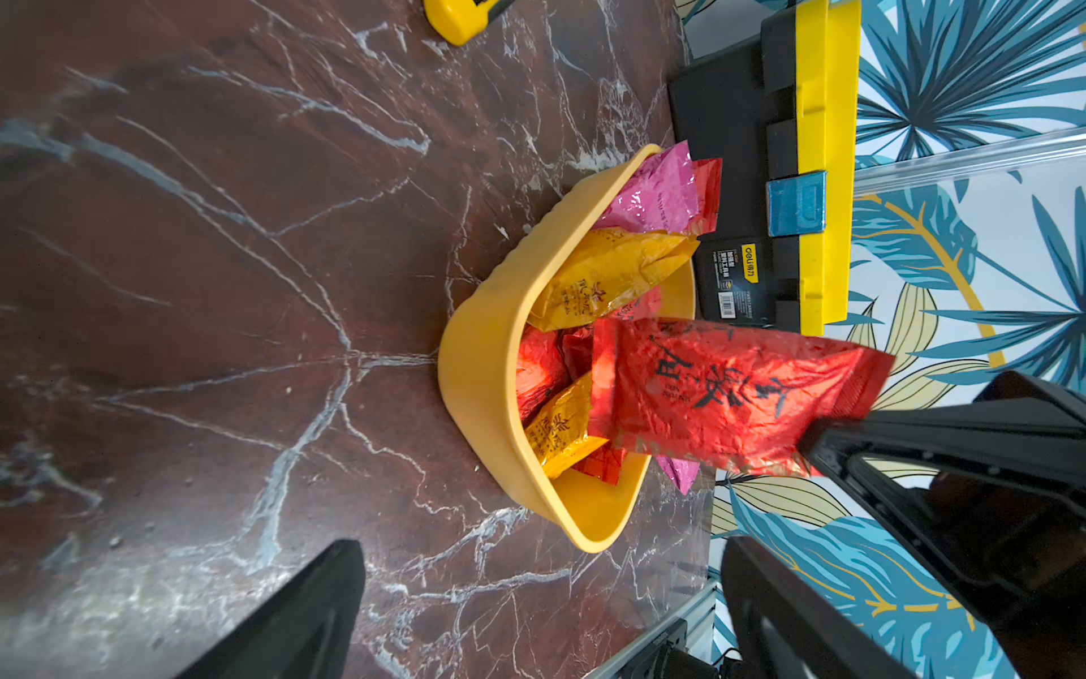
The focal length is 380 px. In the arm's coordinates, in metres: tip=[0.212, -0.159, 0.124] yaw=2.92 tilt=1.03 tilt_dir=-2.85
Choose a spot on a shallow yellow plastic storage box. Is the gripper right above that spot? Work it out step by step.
Shallow yellow plastic storage box: at (586, 505)
Where the gripper would land: (323, 462)
Error right in the picture ≈ 0.135 m
Error up in the picture ≈ -0.055 m
Picture right, in the arm's axes = (cos(yaw), sin(yaw)) = (cos(2.92), sin(2.92)) = (-0.976, 0.220)
Picture up, in the arm's axes = (-sin(yaw), cos(yaw)) = (-0.220, -0.976)
Move = error right × picture right + error up × picture up = 0.135 × (-0.976, 0.220) + (-0.055) × (-0.220, -0.976) = (-0.120, 0.083) m
New position = tip + move = (0.212, -0.159) + (-0.120, 0.083) = (0.092, -0.076) m
Distance to move = √((-0.120)² + 0.083²) = 0.146 m
Lined up (within 0.02 m)? 0.146 ≥ 0.02, so no
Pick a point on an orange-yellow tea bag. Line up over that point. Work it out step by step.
Orange-yellow tea bag: at (616, 265)
Where the gripper would land: (323, 462)
Error right in the picture ≈ 0.106 m
Error up in the picture ≈ 0.081 m
Picture right, in the arm's axes = (cos(yaw), sin(yaw)) = (cos(2.92), sin(2.92)) = (-0.976, 0.220)
Picture up, in the arm's axes = (-sin(yaw), cos(yaw)) = (-0.220, -0.976)
Move = error right × picture right + error up × picture up = 0.106 × (-0.976, 0.220) + 0.081 × (-0.220, -0.976) = (-0.121, -0.056) m
New position = tip + move = (0.212, -0.159) + (-0.121, -0.056) = (0.091, -0.215) m
Distance to move = √((-0.121)² + (-0.056)²) = 0.133 m
Lined up to begin with (within 0.02 m)? 0.133 ≥ 0.02, so no
